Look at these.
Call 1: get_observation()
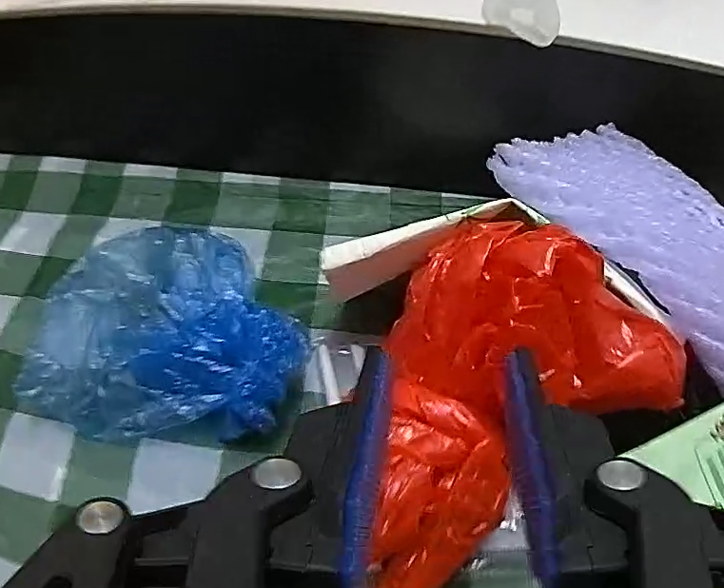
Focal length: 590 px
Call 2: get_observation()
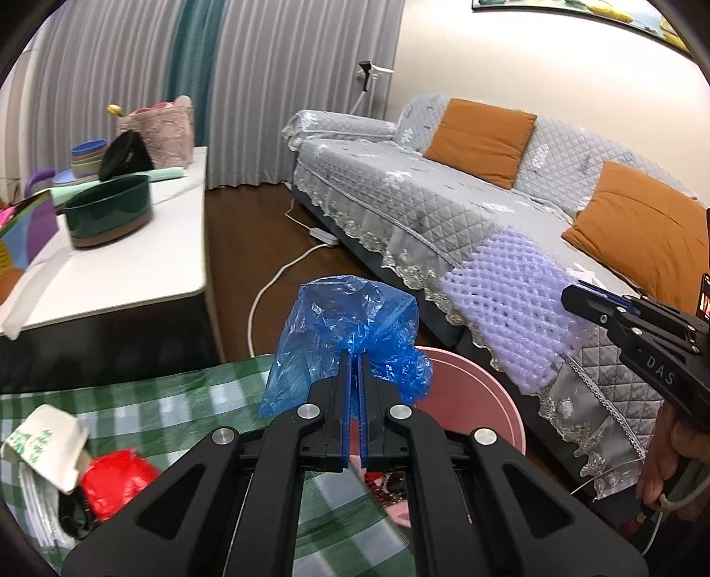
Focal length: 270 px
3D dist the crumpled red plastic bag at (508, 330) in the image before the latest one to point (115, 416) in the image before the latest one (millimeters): 140
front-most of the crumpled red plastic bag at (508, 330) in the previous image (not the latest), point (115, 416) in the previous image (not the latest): crumpled red plastic bag at (508, 330) in the previous image (not the latest)
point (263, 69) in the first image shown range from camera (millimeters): 262
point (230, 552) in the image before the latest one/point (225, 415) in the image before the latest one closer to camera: point (230, 552) in the image before the latest one
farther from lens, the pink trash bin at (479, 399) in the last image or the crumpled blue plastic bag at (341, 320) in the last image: pink trash bin
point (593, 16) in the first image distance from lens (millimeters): 258
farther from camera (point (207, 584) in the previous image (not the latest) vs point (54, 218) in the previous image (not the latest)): point (54, 218) in the previous image (not the latest)
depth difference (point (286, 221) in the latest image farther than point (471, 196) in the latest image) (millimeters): 736
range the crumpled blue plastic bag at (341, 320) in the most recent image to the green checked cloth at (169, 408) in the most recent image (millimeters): 210
